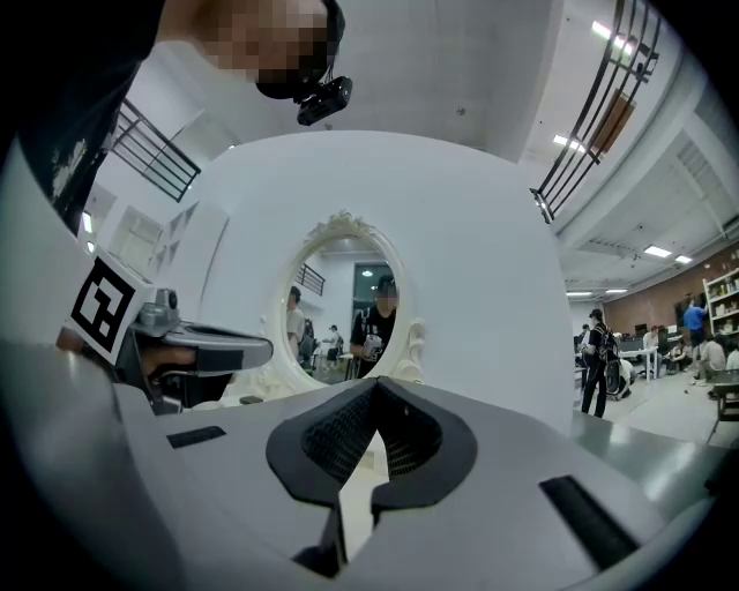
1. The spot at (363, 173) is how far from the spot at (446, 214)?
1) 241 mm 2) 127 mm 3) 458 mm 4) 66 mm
3) 458 mm
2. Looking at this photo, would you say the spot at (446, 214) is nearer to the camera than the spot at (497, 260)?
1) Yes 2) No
2) No
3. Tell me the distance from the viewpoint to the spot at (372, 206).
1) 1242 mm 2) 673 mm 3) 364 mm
2) 673 mm
